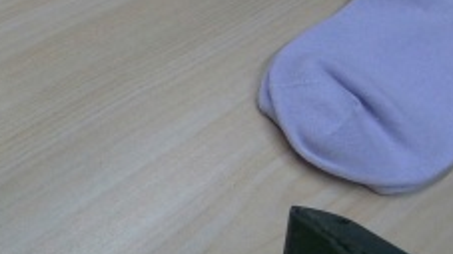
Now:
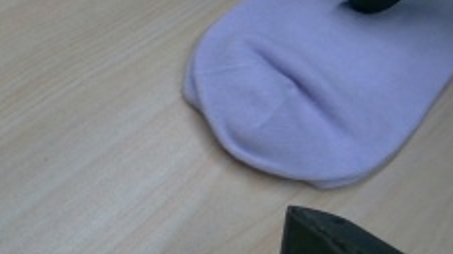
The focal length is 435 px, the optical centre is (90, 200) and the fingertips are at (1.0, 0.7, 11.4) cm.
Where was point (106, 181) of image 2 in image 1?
[159, 184]
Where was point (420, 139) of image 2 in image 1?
out of view
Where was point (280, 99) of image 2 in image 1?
[349, 111]
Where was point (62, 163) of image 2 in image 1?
[117, 166]
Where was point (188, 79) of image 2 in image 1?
[263, 91]
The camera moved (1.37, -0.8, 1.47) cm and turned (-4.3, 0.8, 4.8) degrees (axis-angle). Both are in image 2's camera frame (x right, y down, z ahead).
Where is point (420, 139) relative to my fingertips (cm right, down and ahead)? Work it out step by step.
Same point in image 1: out of view, so can't triangulate
Depth ~ 16.3 cm
Right of the camera = (x - centre x) * depth / focal length = (420 - 90) * 16.3 / 435 = 12.4 cm
Down from the camera = (y - centre y) * depth / focal length = (139 - 200) * 16.3 / 435 = -2.3 cm
Offset = (right, down, depth) - fingertips = (12.4, -2.3, 16.3) - (1.0, 0.7, 11.4) = (11.4, -3.0, 4.9) cm
Between the fingers? no
